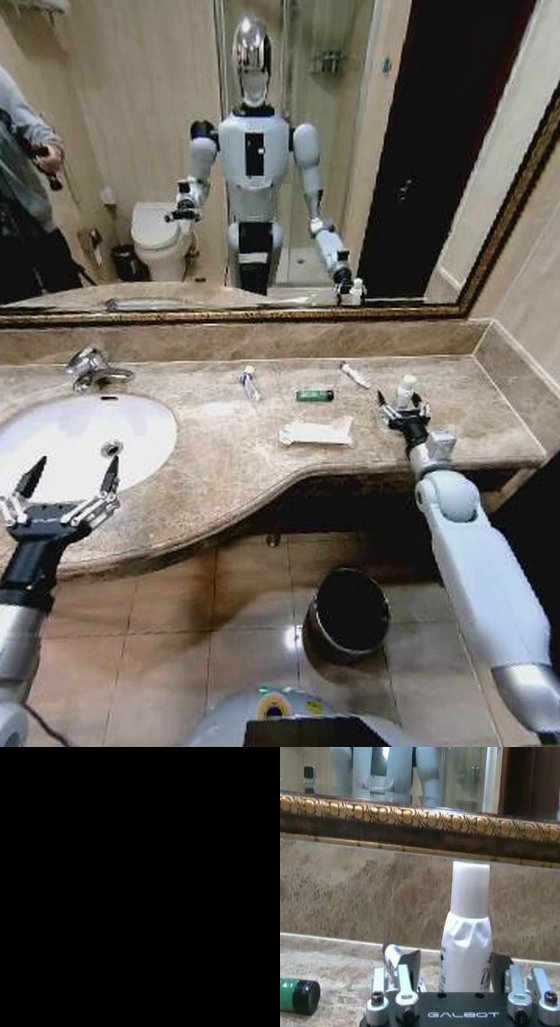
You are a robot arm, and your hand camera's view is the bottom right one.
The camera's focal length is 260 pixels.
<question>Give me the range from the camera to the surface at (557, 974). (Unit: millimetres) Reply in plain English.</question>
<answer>Depth: 394 mm.</answer>
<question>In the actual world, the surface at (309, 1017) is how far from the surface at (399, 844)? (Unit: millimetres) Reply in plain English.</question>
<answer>I get 231 mm.</answer>
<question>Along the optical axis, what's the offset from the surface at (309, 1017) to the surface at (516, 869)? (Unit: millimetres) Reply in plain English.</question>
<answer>The surface at (516, 869) sits 137 mm further back.</answer>
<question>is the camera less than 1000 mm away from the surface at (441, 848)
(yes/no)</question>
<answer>Yes</answer>
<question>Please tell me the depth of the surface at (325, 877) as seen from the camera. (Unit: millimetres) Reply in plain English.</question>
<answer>It's 447 mm away.</answer>
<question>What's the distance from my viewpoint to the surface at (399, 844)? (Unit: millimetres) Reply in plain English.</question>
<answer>Roughly 432 mm.</answer>
